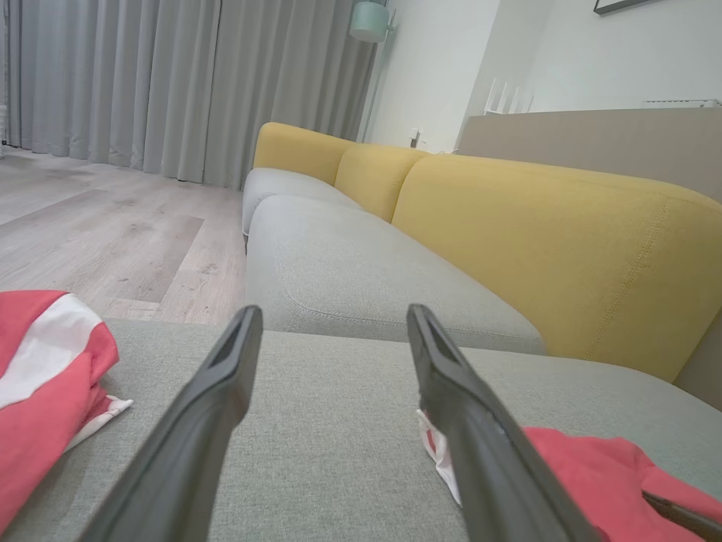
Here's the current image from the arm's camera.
1. Given the yellow-backed sofa at column 564, row 241 and point column 602, row 485, return the one farther from the camera.
The yellow-backed sofa at column 564, row 241
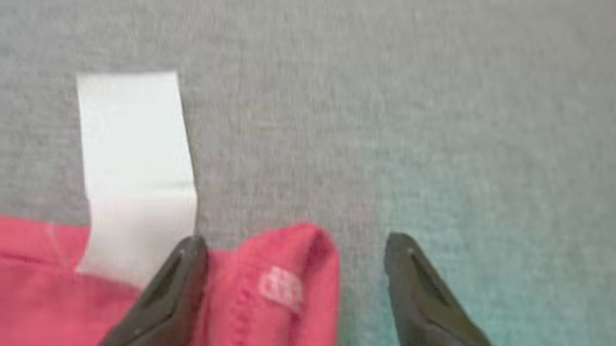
2. Given point column 595, row 119 and point column 180, row 121, return the one farther from the camera.
Point column 595, row 119
